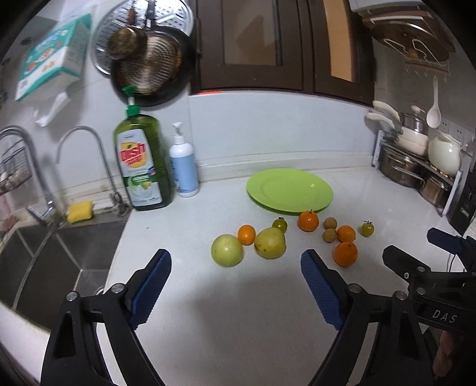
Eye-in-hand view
**If a point cloud filter discards everything beyond a cutoff distance, which of the big green fruit at [227, 248] or the yellow sponge at [81, 210] could survive while the other is cut?**
the big green fruit

**From the camera's view, which side of the green dish soap bottle at [141, 160] faces away from the large green fruit at [270, 241], right or left, so a sideways reach there won't hit the large green fruit at [270, 241]?**
left

**If the gripper always grabs whichever remaining object is closest to the camera, would it grab the large green fruit at [270, 241] earlier than the yellow sponge at [81, 210]?**
yes

**Suppose the camera were aimed squarely at the big green fruit at [227, 248]. Which way, right or left, should it pan to center the green dish soap bottle at [141, 160]?**
left

**Between saying the yellow sponge at [81, 210] is on the photo's right and saying it is on the photo's left, which is accurate, the first or the second?**
the second

**If the arm swaps the places of the big green fruit at [227, 248] and the yellow sponge at [81, 210], which way does the big green fruit at [227, 248] travel in the image, right or left?**
left

